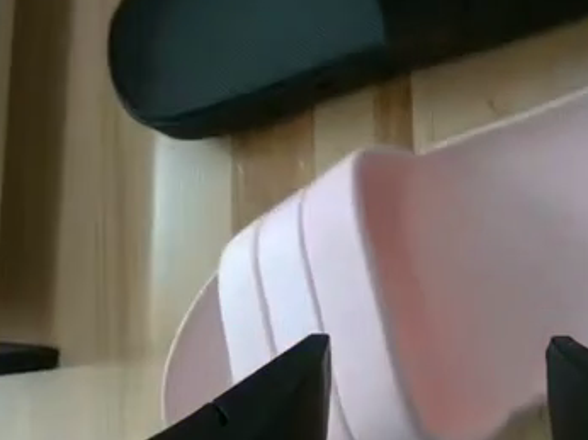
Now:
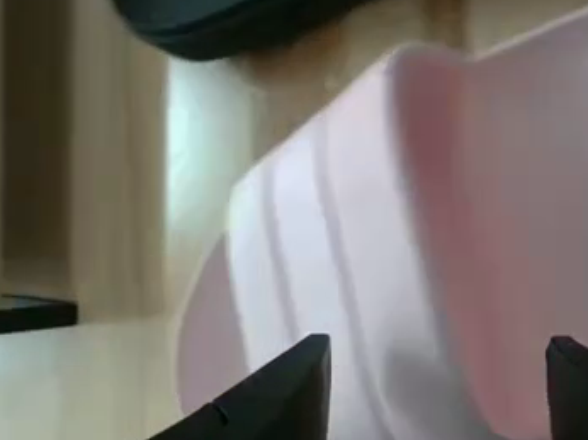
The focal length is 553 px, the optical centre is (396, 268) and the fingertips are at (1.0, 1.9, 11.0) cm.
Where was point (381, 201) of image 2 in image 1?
[349, 260]
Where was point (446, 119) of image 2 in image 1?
[396, 198]
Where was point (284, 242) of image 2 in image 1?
[267, 290]
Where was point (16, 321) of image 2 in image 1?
out of view
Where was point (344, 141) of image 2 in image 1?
[318, 210]
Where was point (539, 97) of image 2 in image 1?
[467, 182]
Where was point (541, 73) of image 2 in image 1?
[468, 164]
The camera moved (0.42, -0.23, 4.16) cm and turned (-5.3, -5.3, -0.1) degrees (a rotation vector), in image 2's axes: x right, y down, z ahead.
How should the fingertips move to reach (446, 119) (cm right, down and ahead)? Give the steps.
In image 1: (396, 198)
Lens distortion: small
Without the rotation = (396, 198) rotated by (5.3, 5.3, 0.1) degrees = (448, 145)
Shift in y = 145 - 119 = 26 px
Pixels from centre = 145 - 268 = -123 px
Depth = (focal length × move down - pixels from centre × move ahead) / shift = (553 × (-0.23) - (-123) × 4.16) / 26 = (-127.19 - (-511.68)) / 26 = 384.49 / 26 = 14.8 cm
Right of the camera = (x - centre x) × depth / focal length = (446 - 396) × 14.8 / 553 = 1.3 cm
Down from the camera = (y - centre y) × depth / focal length = (119 - 268) × 14.8 / 553 = -4.0 cm
Offset = (right, down, depth) - fingertips = (1.3, -4.0, 14.8) - (1.0, 1.9, 11.0) = (0.3, -5.9, 3.8) cm
Is that point where the fingertips would close? no
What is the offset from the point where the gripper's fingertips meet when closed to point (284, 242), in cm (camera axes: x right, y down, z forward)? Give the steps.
In image 1: (267, 290)
Lens distortion: small
Without the rotation = (267, 290) rotated by (5.3, 5.3, 0.1) degrees = (320, 239)
Shift in x = 320 - 284 = 36 px
Pixels from centre = 320 - 396 = -76 px
Depth = (focal length × move right - pixels from centre × move ahead) / shift = (553 × 0.42 - (-76) × 4.16) / 36 = (232.26 - (-316.16)) / 36 = 548.42 / 36 = 15.2 cm
Right of the camera = (x - centre x) × depth / focal length = (284 - 396) × 15.2 / 553 = -3.1 cm
Down from the camera = (y - centre y) × depth / focal length = (242 - 268) × 15.2 / 553 = -0.7 cm
Offset = (right, down, depth) - fingertips = (-3.1, -0.7, 15.2) - (1.0, 1.9, 11.0) = (-4.1, -2.6, 4.2) cm
Is that point where the fingertips would close? no
